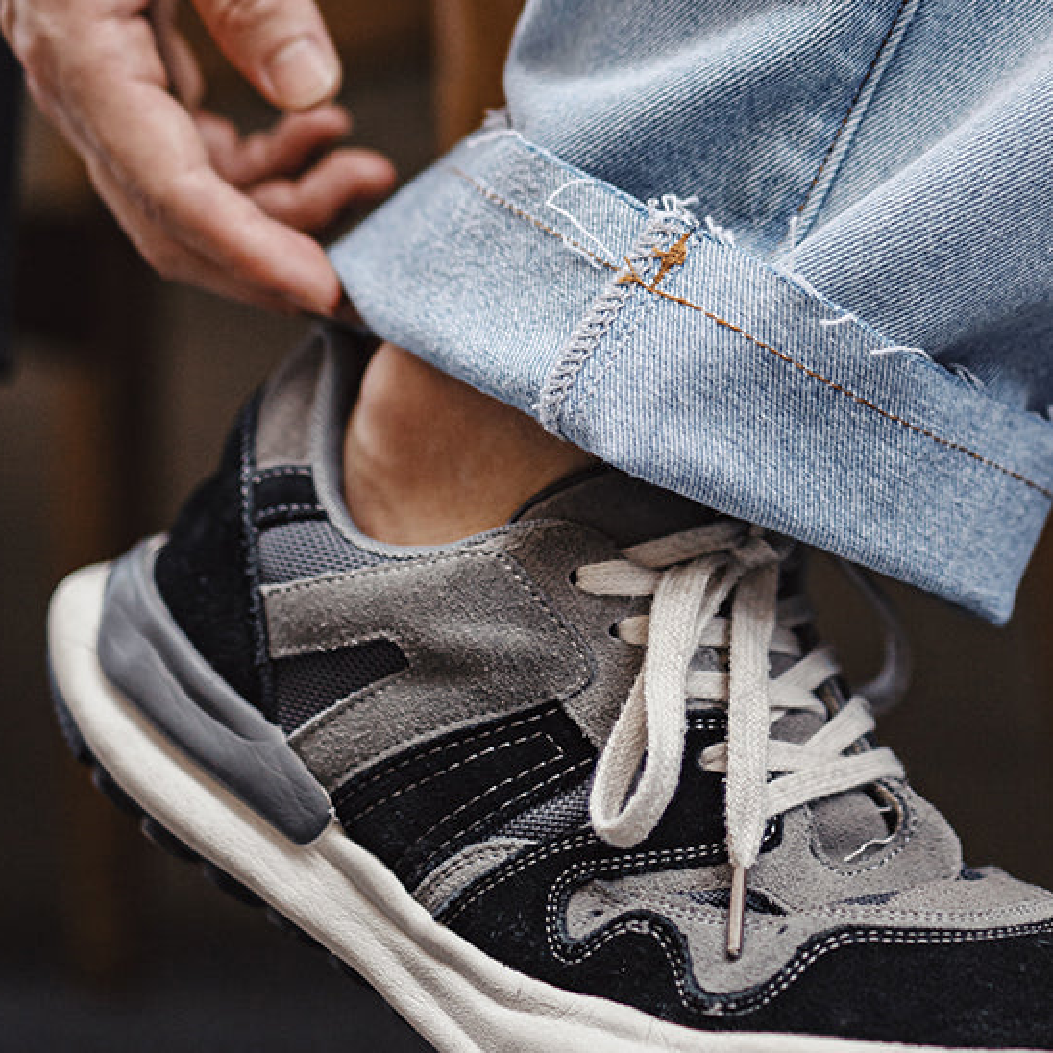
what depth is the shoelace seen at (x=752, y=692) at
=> 26.4 in
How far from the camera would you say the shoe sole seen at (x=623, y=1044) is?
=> 24.8 in
